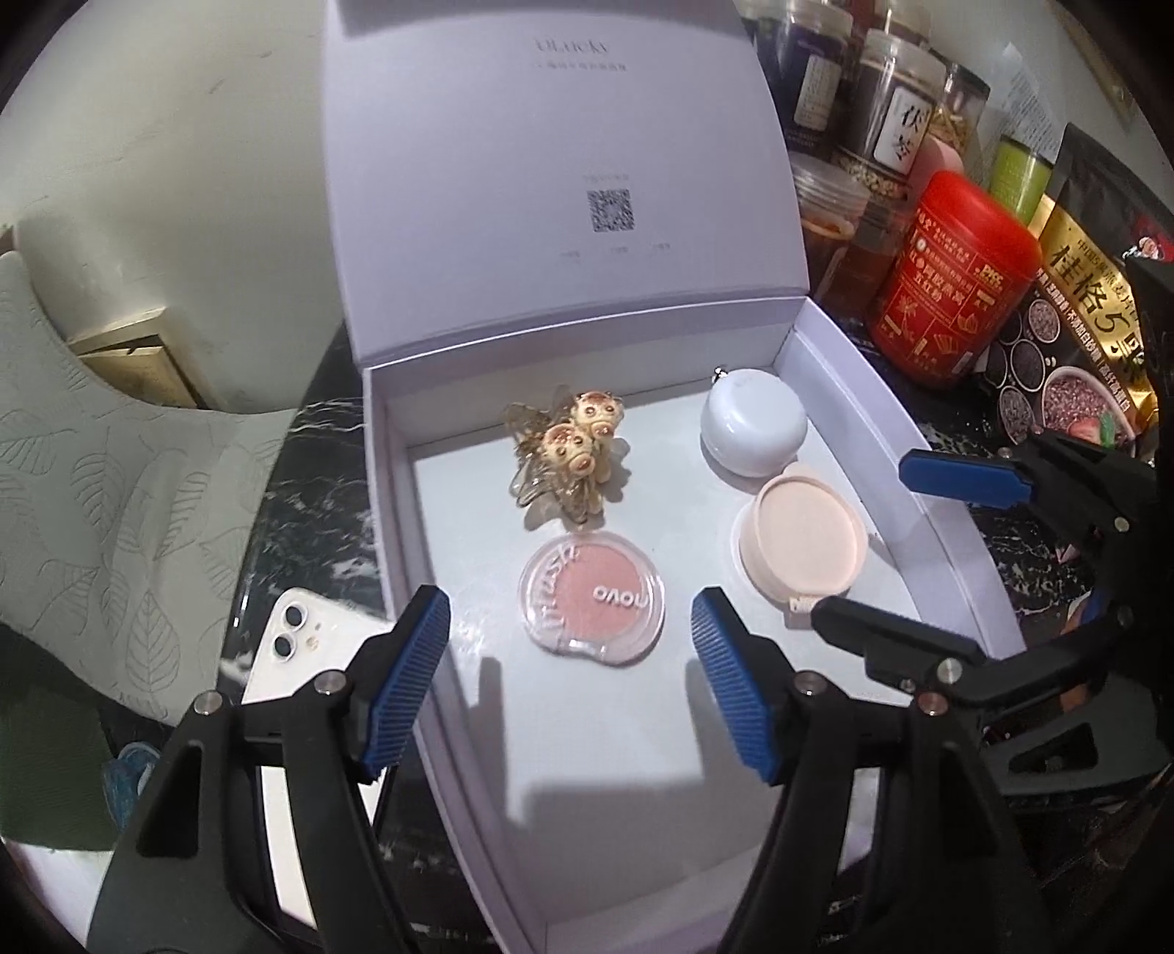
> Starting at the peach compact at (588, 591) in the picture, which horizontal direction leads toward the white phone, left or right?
left
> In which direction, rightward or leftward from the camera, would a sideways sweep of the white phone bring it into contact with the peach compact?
rightward
